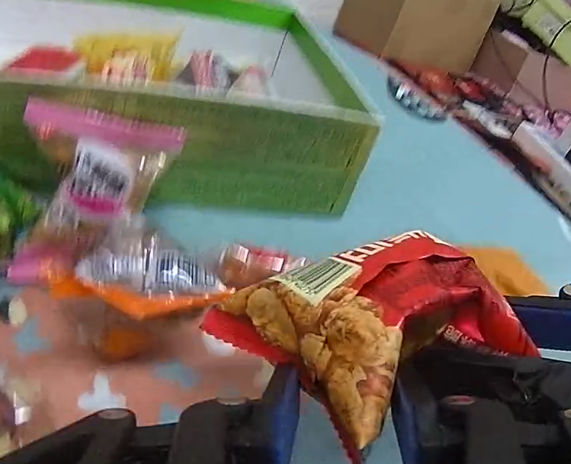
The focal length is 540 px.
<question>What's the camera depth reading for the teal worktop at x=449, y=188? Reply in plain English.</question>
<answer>Around 40.5 centimeters.</answer>
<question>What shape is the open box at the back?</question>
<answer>Rectangular</answer>
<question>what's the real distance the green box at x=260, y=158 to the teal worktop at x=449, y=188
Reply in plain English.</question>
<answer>They're about 18.3 centimeters apart.</answer>
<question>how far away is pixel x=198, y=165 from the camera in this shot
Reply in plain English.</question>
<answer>Close to 27.9 centimeters.</answer>
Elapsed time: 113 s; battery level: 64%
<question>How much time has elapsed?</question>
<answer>The elapsed time is 113 s.</answer>
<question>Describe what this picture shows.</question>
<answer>A black gripper holds a red snack packet above a table, with other packets and a green-sided box behind it.</answer>
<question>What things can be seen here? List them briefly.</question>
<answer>Snack packets, a box, a table, a gripper</answer>
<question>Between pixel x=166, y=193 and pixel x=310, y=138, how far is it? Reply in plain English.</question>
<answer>They're about 8.2 centimeters apart.</answer>
